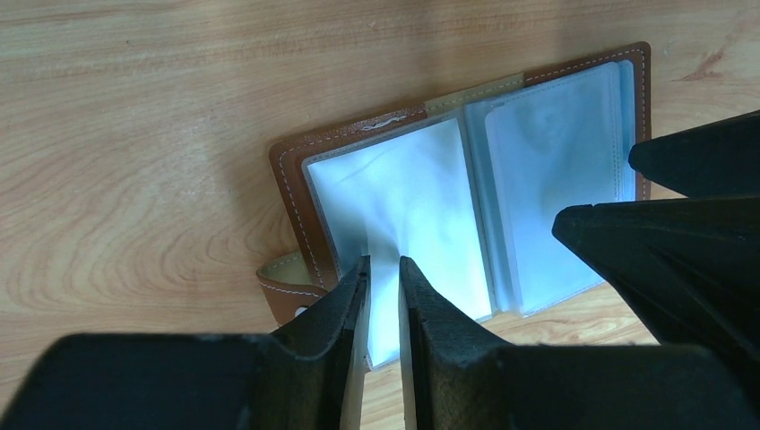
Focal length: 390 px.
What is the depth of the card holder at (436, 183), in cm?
16.0
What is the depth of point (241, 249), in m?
0.141
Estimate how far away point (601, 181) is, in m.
0.161
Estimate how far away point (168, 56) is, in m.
0.117
